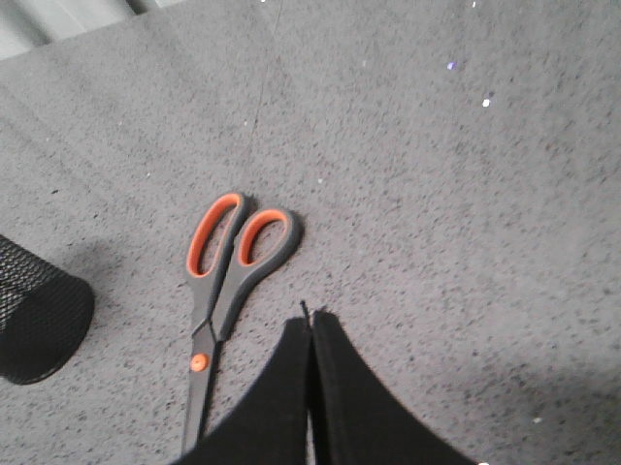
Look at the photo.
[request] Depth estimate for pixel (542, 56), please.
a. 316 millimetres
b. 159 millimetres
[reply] a
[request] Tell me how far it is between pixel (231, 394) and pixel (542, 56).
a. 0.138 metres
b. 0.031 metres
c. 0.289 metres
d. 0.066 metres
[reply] c
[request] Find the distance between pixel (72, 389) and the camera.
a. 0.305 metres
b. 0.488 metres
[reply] a
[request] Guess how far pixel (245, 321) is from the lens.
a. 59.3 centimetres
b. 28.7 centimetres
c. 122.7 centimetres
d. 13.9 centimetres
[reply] b
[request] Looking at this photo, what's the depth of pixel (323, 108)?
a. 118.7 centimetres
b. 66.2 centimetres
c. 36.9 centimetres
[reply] c
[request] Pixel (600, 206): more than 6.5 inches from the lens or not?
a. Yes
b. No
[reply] a
